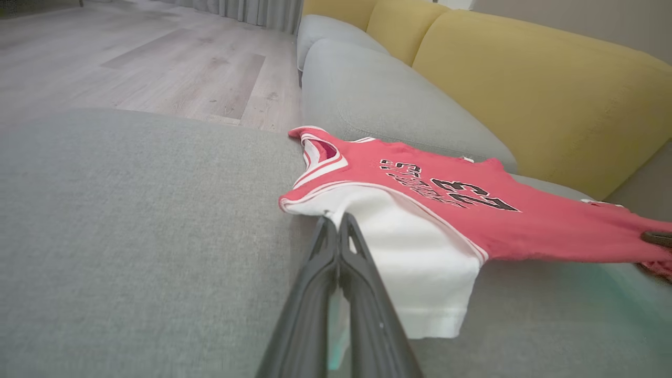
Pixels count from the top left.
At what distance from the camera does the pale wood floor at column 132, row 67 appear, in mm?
approx. 1255 mm
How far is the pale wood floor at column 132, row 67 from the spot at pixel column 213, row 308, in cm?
approx. 162.9 cm
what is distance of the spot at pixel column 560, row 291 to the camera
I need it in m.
approx. 0.255 m
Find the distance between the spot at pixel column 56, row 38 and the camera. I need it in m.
approx. 1.305 m
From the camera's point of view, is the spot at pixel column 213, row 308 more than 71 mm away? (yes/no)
yes
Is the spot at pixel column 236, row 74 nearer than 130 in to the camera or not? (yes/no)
yes
